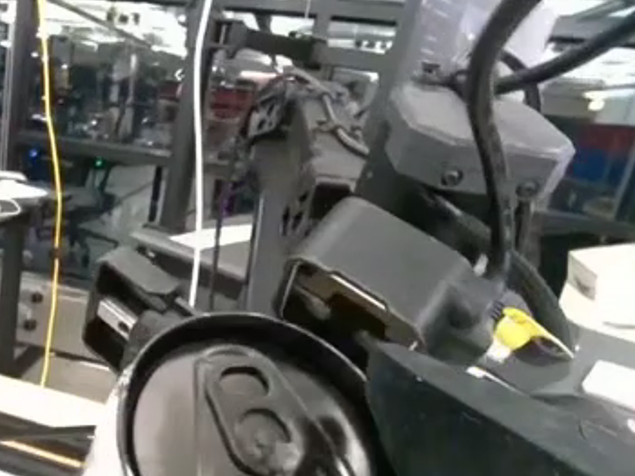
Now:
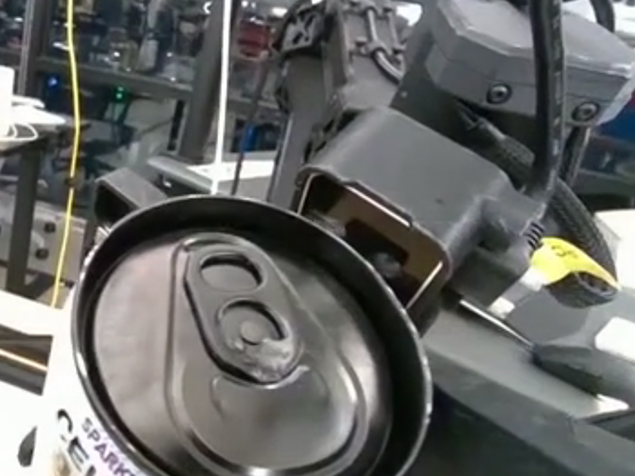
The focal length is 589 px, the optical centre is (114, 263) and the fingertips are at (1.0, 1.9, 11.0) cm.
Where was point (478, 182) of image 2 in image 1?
[442, 269]
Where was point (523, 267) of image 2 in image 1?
[488, 342]
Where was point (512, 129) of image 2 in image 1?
[467, 206]
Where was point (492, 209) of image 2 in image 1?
[456, 294]
